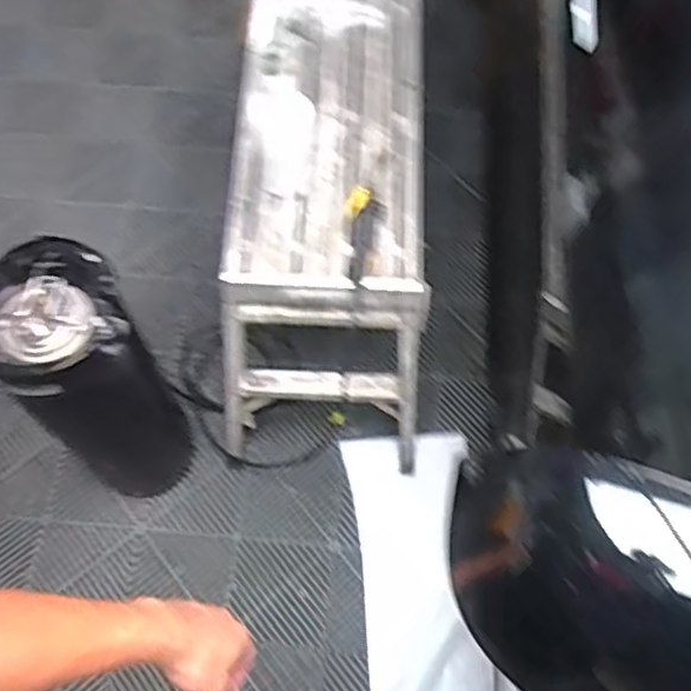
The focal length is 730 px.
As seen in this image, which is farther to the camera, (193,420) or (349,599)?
(193,420)

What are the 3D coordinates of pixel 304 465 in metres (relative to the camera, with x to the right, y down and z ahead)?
(-0.084, 0.245, 1.475)

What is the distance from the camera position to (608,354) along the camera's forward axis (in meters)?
0.853

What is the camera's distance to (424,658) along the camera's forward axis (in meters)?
1.352

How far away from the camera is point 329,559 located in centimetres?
142.9

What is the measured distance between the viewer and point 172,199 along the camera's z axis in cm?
181.3

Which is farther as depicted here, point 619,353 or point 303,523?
point 303,523

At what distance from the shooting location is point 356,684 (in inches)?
51.99

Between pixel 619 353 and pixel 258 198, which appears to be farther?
pixel 258 198

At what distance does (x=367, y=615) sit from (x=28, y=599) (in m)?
1.064

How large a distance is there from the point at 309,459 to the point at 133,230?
0.750 meters

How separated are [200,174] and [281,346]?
1.804ft

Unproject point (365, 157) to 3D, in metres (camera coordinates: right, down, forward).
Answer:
(0.034, -0.314, 1.229)

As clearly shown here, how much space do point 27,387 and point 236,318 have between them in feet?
1.115

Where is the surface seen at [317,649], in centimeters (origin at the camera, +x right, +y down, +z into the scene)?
(-5.4, 57.5, 136.0)

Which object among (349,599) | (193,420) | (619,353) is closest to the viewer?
(619,353)

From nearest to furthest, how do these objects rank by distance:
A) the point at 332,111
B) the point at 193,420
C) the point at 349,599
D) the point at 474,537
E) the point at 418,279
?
the point at 474,537 < the point at 418,279 < the point at 332,111 < the point at 349,599 < the point at 193,420

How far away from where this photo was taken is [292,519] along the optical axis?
146.0 cm

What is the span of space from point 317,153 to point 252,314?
0.289 meters

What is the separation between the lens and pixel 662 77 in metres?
0.689

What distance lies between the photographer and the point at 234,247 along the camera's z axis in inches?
45.36

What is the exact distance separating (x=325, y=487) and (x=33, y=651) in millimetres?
1035

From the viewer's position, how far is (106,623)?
509 millimetres
